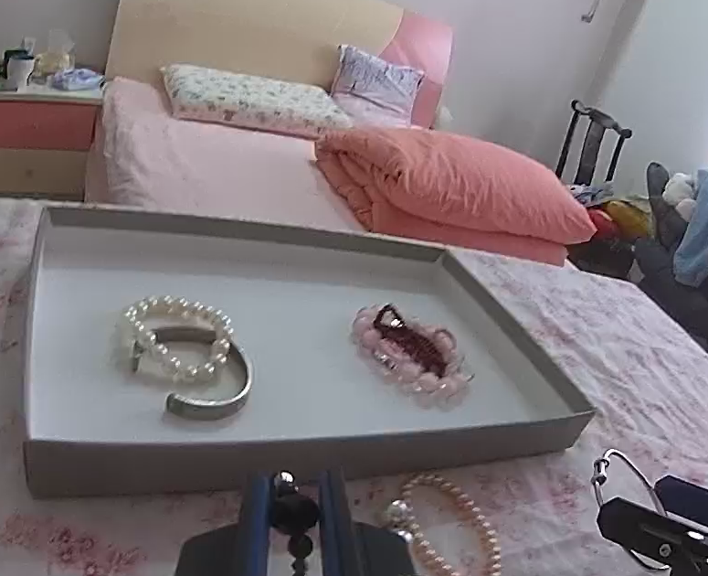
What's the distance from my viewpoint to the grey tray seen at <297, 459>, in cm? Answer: 23.3
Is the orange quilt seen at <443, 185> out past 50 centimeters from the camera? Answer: yes
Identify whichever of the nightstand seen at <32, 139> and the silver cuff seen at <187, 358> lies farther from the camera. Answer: nightstand
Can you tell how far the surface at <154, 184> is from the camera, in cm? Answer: 125.1
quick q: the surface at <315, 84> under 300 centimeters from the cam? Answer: yes
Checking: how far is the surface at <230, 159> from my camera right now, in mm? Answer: 1532
